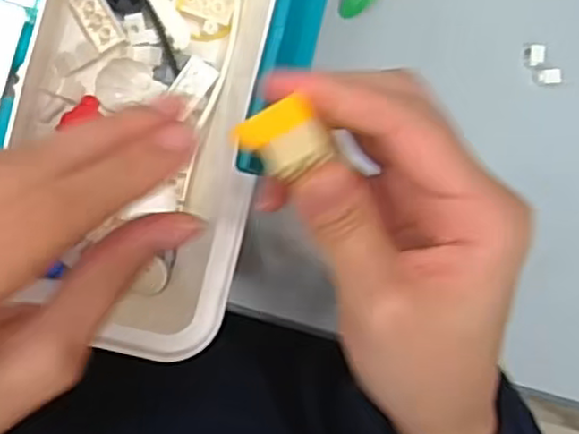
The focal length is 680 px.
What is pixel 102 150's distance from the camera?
0.561 ft

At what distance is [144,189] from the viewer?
17.3 centimetres

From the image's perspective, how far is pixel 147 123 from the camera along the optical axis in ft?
0.59

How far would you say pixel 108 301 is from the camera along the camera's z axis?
194 mm

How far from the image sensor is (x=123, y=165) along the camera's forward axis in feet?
0.56

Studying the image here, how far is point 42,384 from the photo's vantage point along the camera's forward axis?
0.18m

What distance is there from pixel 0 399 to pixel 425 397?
132 mm

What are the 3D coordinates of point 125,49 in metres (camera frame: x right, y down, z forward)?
(-0.085, -0.086, 0.337)

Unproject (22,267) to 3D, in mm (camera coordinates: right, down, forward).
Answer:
(-65, 12, 156)

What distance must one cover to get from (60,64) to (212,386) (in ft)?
0.57

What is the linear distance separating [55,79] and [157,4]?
6.5 cm

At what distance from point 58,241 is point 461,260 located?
0.402ft

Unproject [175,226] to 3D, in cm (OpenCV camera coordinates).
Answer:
(-3.5, 0.3, 20.1)

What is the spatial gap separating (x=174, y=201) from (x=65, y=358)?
0.16 m

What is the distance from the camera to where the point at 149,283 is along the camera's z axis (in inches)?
13.53

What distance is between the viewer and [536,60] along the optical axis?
0.41 metres

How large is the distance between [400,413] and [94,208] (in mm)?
133

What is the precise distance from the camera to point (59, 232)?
159mm
